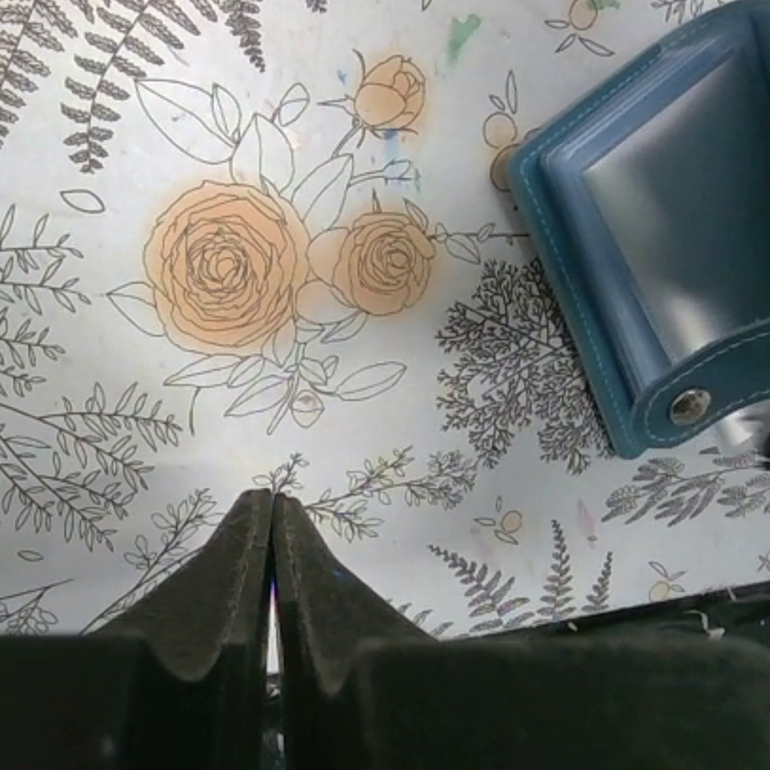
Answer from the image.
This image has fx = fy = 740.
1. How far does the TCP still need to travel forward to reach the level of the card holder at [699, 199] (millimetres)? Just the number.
84
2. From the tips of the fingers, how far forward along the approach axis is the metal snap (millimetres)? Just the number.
27
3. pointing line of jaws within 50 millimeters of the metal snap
no
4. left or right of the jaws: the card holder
right
